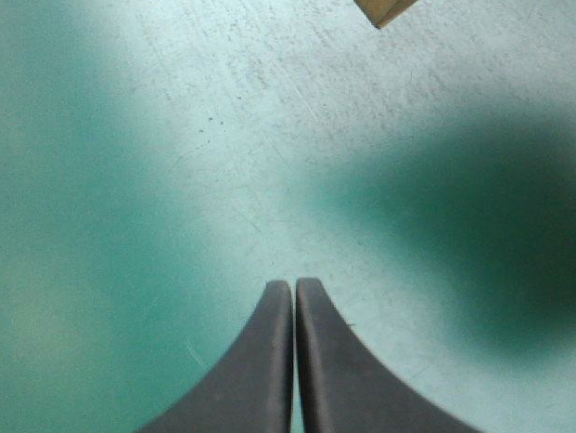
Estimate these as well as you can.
Input: distance camera point (539, 203)
Output: About 29.7 centimeters.
Input: Is distance camera to point (59, 264) smaller than 70 centimeters?
Output: Yes
Input: In this picture, how far from the camera is point (98, 333)?
Output: Roughly 27.6 centimeters from the viewpoint.
Input: In terms of depth, which comes first from the camera: point (522, 19) or point (428, 328)?
Output: Point (428, 328) is in front.
Input: distance camera point (330, 389)
Output: 7.1 centimeters, roughly.
Input: Checking: how far is point (442, 49) from my camera right now?
Output: 36.8 centimeters from the camera.
Input: Roughly how far is point (442, 49) from point (539, 203) in the actual scene?
Output: ~14.9 centimeters
Input: how far away is point (428, 328) from point (59, 264)
Output: Straight line: 23.2 centimeters.
